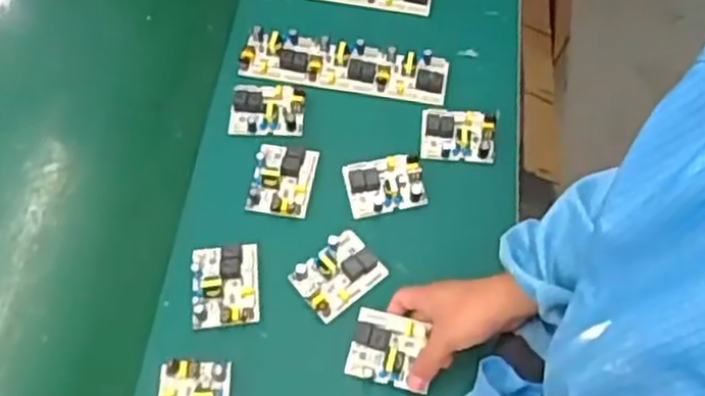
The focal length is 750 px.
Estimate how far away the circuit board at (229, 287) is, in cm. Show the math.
Endpoints: (225, 245), (224, 327)
Real size ~ 8.0 cm
Size in the image = sqrt((225 - 224)**2 + (327 - 245)**2) = 82 px
Distance from the camera = focal length * real size / size in the image = 750 * 8.0 / 82 = 73.2 cm
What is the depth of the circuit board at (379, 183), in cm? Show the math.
Endpoints: (346, 193), (423, 177)
Real size ~ 8.4 cm
Size in the image = sqrt((423 - 346)**2 + (193 - 177)**2) = 79 px
Distance from the camera = focal length * real size / size in the image = 750 * 8.4 / 79 = 79.7 cm
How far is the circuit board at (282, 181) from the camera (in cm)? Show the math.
Endpoints: (292, 146), (277, 216)
Real size ~ 7.6 cm
Size in the image = sqrt((292 - 277)**2 + (216 - 146)**2) = 72 px
Distance from the camera = focal length * real size / size in the image = 750 * 7.6 / 72 = 79.2 cm
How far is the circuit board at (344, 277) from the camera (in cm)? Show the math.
Endpoints: (304, 301), (368, 248)
Real size ~ 8.3 cm
Size in the image = sqrt((368 - 304)**2 + (301 - 248)**2) = 83 px
Distance from the camera = focal length * real size / size in the image = 750 * 8.3 / 83 = 75.0 cm
